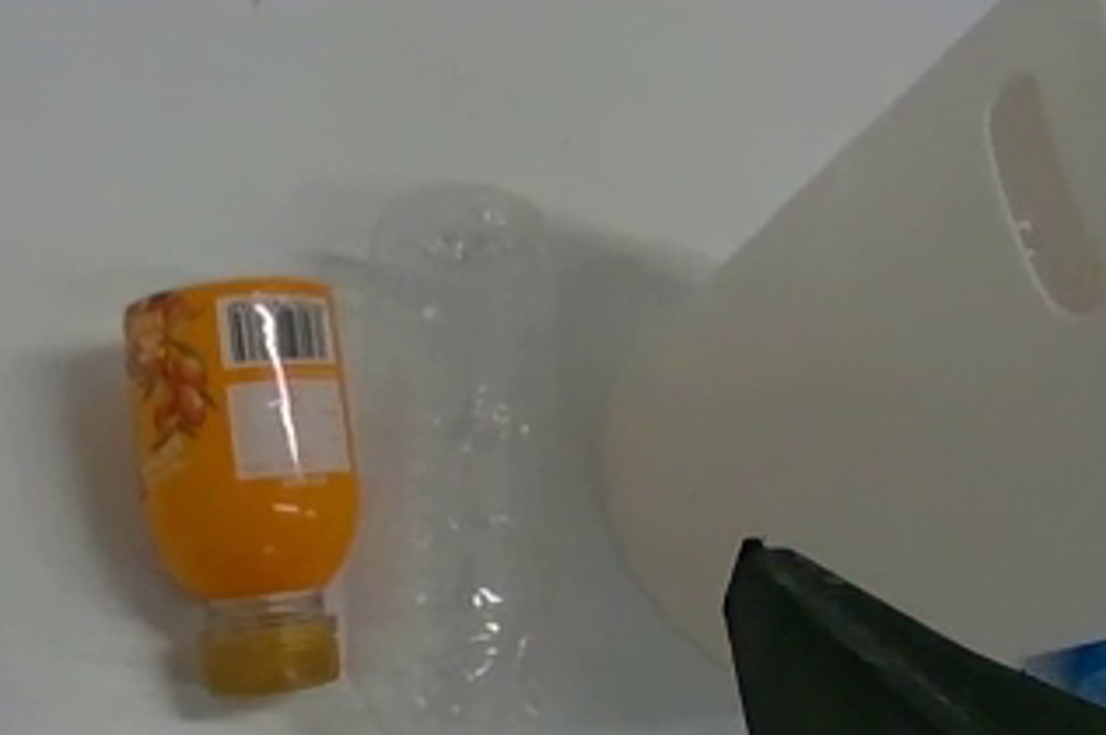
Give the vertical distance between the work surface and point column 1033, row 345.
19.0 centimeters
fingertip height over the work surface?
25.9 centimeters
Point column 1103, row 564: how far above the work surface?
15.8 centimeters
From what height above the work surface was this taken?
39.4 centimeters
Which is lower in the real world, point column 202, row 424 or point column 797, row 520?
point column 202, row 424
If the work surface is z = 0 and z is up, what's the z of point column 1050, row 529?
15.7 centimeters
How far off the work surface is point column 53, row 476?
0.0 centimeters
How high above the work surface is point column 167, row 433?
4.8 centimeters
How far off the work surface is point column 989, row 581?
12.5 centimeters
